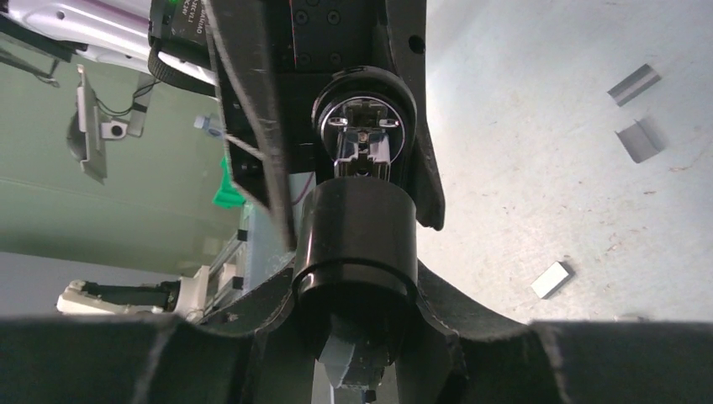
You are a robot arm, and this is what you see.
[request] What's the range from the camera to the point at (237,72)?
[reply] 13.1 cm.
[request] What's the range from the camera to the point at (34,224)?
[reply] 163.7 cm.
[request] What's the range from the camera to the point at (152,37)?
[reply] 22.3 cm.
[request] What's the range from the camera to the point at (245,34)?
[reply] 13.5 cm.
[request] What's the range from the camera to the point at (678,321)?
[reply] 19.6 cm.
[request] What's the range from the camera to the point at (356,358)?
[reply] 9.5 cm.
